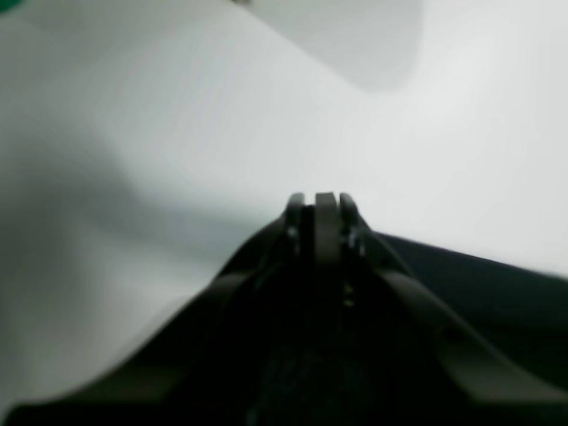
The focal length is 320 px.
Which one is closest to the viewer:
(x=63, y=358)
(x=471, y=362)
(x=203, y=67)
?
(x=471, y=362)

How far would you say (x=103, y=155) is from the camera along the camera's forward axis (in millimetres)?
257

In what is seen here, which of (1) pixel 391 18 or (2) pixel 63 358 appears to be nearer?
(2) pixel 63 358

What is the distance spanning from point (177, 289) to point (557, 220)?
0.309 meters

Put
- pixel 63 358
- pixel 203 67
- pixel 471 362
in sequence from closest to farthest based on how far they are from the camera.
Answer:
pixel 471 362 < pixel 63 358 < pixel 203 67

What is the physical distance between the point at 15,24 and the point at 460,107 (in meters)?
0.407

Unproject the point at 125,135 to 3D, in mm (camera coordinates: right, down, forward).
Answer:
(-122, -61, 265)

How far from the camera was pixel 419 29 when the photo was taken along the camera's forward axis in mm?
328

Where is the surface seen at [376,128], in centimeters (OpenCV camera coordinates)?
(8.2, -7.5, 27.8)

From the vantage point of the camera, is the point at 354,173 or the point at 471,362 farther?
the point at 354,173

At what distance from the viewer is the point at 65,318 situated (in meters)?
0.214

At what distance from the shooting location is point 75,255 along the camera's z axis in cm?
22.9

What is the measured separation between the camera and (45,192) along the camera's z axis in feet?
0.802

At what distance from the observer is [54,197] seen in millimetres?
243

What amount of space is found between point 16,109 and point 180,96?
0.398 feet

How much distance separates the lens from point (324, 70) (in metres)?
0.299

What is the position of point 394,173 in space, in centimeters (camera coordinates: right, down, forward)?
(9.3, -3.4, 26.2)

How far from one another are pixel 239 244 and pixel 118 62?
0.196m

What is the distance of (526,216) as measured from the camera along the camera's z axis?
252 mm

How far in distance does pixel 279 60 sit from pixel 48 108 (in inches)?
7.56

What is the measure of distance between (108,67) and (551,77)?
0.433 metres

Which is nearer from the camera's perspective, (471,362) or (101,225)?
(471,362)

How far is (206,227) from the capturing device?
0.239m
